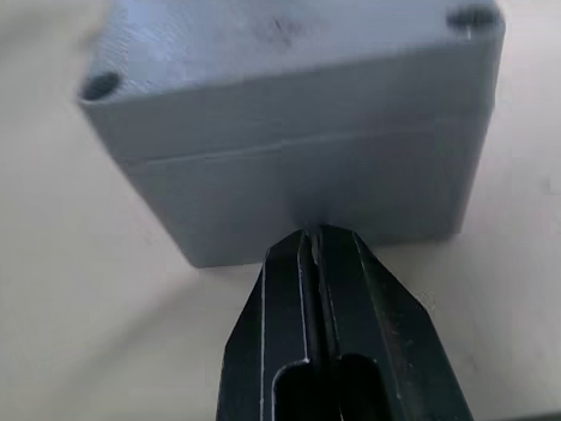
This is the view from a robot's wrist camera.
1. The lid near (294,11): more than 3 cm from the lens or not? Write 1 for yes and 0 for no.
1
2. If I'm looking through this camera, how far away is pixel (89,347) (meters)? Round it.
Around 0.11 m.
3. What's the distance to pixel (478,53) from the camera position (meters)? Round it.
Around 0.07 m.
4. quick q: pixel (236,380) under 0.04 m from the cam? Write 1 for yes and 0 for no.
0
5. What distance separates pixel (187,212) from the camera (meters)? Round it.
Around 0.10 m.
